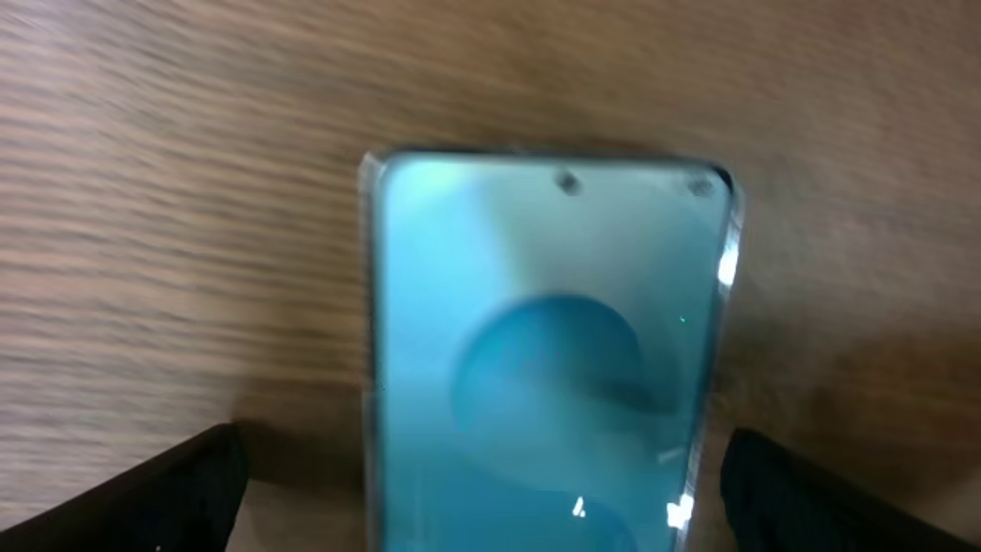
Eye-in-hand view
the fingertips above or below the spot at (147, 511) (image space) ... Above.
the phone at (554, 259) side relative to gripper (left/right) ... Right.
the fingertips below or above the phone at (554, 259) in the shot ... Below.
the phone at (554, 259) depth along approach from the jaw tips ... 0.013 meters.
